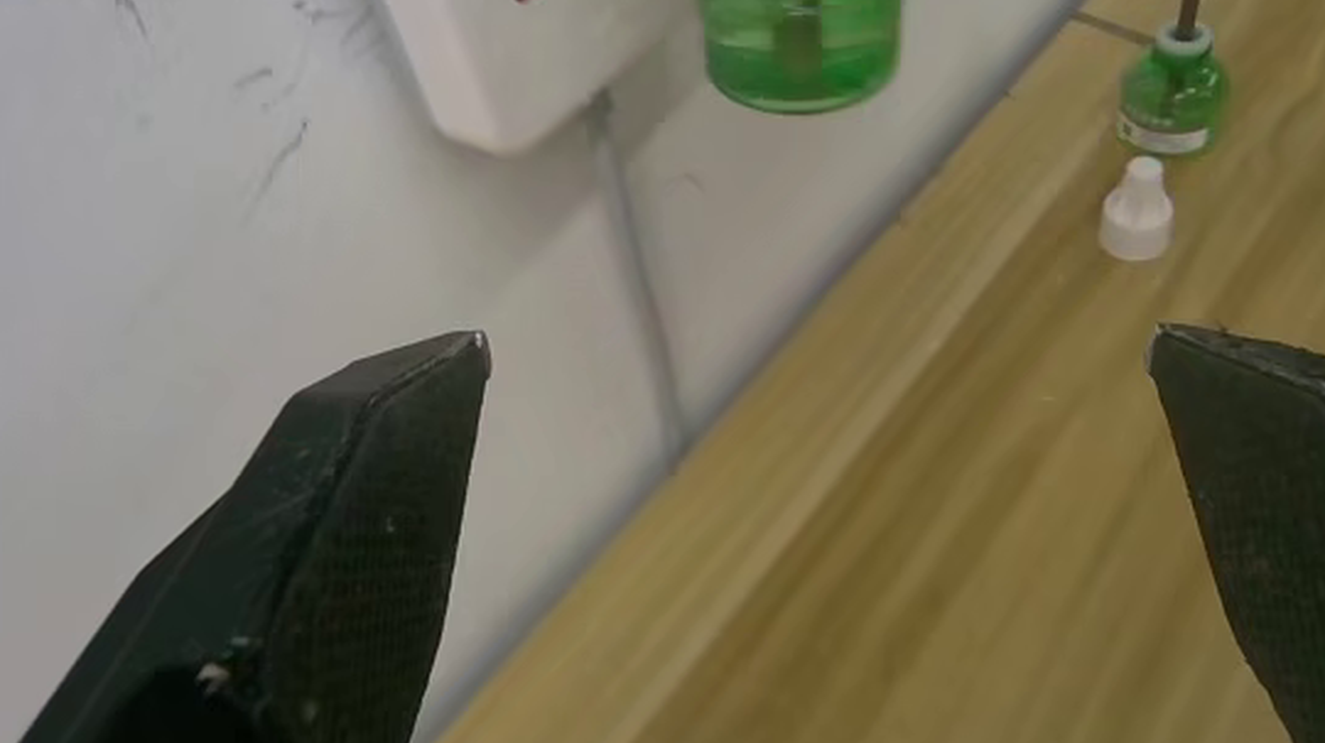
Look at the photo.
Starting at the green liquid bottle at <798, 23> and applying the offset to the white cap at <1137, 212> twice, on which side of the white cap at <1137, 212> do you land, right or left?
right

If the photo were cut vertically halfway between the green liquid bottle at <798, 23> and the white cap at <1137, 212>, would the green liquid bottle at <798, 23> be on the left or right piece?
left

